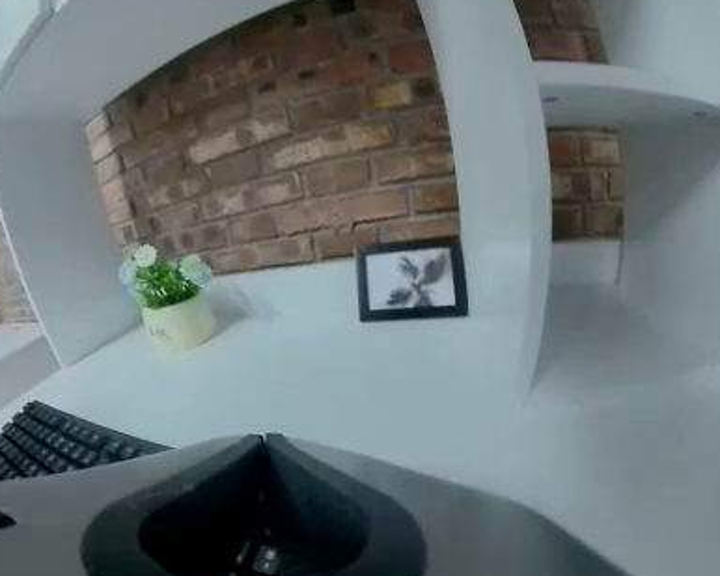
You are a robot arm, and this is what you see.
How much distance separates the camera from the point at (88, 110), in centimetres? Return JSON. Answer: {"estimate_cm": 35.8}
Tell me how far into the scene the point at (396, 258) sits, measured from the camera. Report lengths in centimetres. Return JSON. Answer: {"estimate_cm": 43.2}
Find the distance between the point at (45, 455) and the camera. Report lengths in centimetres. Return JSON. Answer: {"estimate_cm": 12.6}
